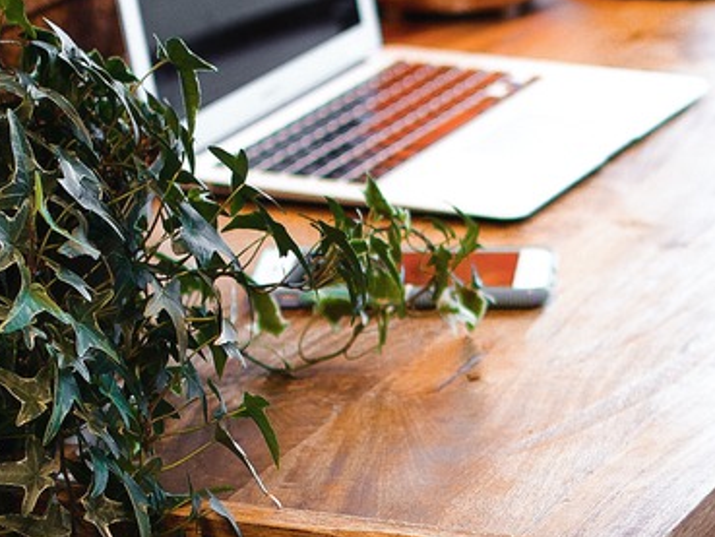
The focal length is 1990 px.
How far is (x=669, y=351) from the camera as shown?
3.71 feet

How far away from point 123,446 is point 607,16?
39.9 inches

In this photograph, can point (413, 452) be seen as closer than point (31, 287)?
No

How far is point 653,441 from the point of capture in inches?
40.3

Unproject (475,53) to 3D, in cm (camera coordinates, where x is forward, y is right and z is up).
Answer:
(172, 10, 19)

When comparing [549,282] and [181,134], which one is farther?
[549,282]

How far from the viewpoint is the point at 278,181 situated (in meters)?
1.41

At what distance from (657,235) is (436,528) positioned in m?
0.44

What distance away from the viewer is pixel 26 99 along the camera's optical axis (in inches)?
36.0

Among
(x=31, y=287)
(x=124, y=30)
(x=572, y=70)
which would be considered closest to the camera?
(x=31, y=287)

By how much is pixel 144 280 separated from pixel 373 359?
0.25 metres

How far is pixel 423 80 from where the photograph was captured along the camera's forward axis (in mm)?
1611

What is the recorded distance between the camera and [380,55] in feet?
5.55

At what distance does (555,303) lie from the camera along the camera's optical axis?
3.98 feet

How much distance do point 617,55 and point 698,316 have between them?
56cm

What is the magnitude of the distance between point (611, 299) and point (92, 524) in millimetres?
391

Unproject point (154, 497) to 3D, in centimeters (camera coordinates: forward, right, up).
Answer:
(94, -9, -11)

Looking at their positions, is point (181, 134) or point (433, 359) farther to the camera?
point (433, 359)

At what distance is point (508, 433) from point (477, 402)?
0.05 meters

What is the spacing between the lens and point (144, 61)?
1.38m

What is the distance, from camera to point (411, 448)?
1039 millimetres

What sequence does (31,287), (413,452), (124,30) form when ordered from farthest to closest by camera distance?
1. (124,30)
2. (413,452)
3. (31,287)

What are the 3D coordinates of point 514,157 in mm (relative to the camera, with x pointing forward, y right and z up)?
(1437, 113, 80)
